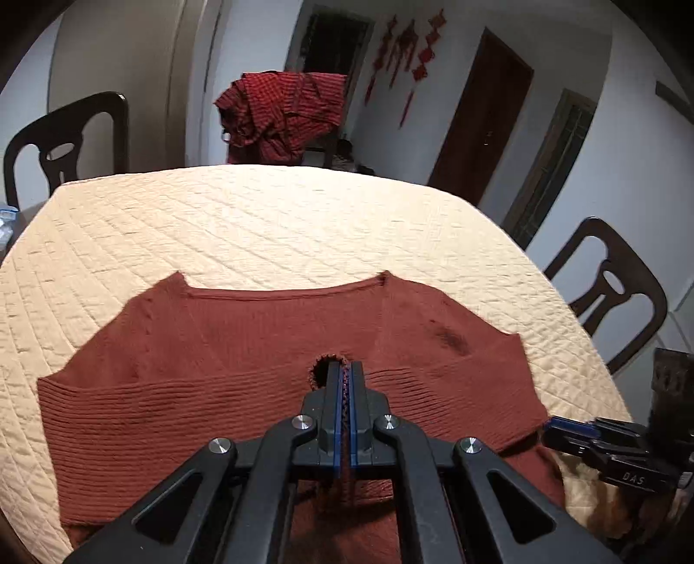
Prompt: i need the depth for point 489,289
(a) 30cm
(b) 94cm
(c) 53cm
Response: (a)

Prompt: For this image, determine the depth of point 439,385.
(a) 11cm
(b) 17cm
(c) 28cm
Response: (b)

Prompt: Tell me whether point 535,414 is closer to the camera than point 303,82.
(a) Yes
(b) No
Response: (a)

Prompt: Compute the depth of point 162,141 in camera coordinates.
(a) 62cm
(b) 30cm
Response: (a)

Prompt: Could you work out the distance between point 439,385 and point 303,82?
(a) 450cm
(b) 99cm
(c) 211cm
Response: (b)

Prompt: Report the depth value at point 204,419.
(a) 12cm
(b) 21cm
Response: (a)

Prompt: I want to know how far point 162,141 is from point 489,289.
(a) 167cm
(b) 58cm
(c) 284cm
(d) 99cm
Response: (d)

Prompt: Is point 384,96 more distant from the camera than 530cm?
(a) No
(b) Yes
Response: (a)

